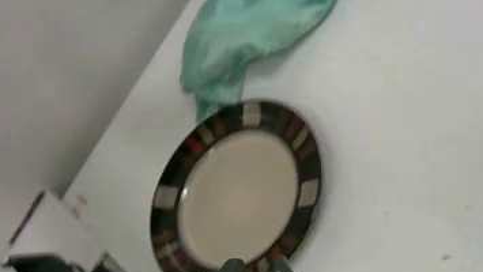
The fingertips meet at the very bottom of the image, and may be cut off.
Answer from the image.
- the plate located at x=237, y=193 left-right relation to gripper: left
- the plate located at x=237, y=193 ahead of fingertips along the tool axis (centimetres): 29.4
